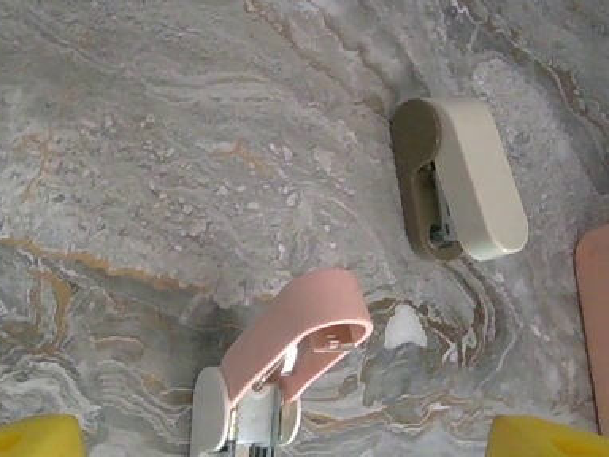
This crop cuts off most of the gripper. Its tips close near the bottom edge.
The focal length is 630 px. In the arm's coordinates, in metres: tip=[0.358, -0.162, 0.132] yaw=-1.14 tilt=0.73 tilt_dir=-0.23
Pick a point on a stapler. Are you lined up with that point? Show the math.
Stapler: pixel (252, 456)
Spot straight below the gripper: (106, 363)
Offset right in the image ~ 0.043 m
Offset up in the image ~ -0.029 m
Image right, in the arm's axes = (cos(yaw), sin(yaw)) = (cos(-1.14), sin(-1.14)) = (0.418, -0.909)
Image up, in the arm's axes = (-sin(yaw), cos(yaw)) = (0.909, 0.418)
Move = offset right * image right + offset up * image up = 0.043 * (0.418, -0.909) + (-0.029) * (0.909, 0.418) = (-0.008, -0.051) m
Target = tip + move = (0.358, -0.162) + (-0.008, -0.051) = (0.350, -0.213) m
Length of the move = sqrt((-0.008)**2 + (-0.051)**2) = 0.052 m
Lined up (within 0.02 m)? 0.052 >= 0.02, so no
